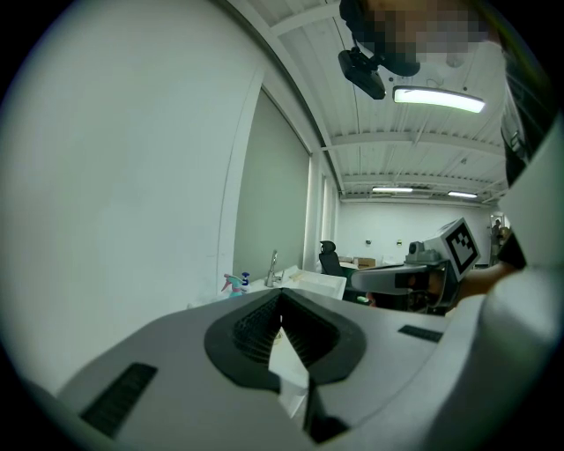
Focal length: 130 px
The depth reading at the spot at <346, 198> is 4.44 meters.
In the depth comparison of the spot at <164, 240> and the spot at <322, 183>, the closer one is the spot at <164, 240>.
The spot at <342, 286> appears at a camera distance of 0.84 meters.
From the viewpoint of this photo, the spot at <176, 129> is 0.36 meters away.
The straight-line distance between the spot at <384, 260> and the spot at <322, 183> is 3.57 meters.
